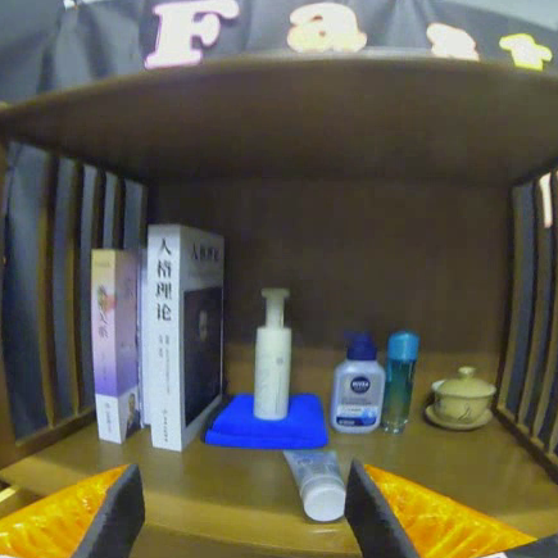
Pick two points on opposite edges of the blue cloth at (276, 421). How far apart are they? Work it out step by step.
Physical size ≈ 13.4 cm
Edges: (213, 421), (325, 421)
Size in the image = 325 - 213 = 112 px
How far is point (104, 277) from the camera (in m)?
0.417
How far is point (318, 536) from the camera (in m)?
0.275
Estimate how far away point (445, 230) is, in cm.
51.5
